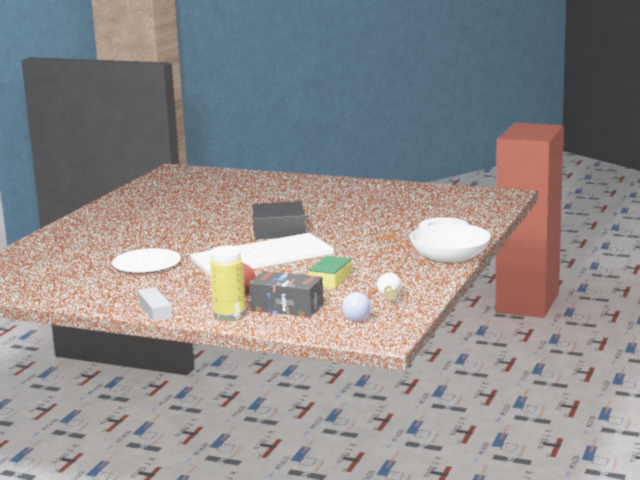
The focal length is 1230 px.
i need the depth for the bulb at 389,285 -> 2.51 m.
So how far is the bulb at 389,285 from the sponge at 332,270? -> 0.15 m.
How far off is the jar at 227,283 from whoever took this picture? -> 2.42 m.
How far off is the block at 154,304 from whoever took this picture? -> 2.48 m.
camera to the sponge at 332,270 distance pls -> 2.61 m.
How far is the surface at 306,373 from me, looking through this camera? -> 3.94 m.
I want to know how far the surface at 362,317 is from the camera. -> 2.41 m.
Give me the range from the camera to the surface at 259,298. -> 2.49 m.
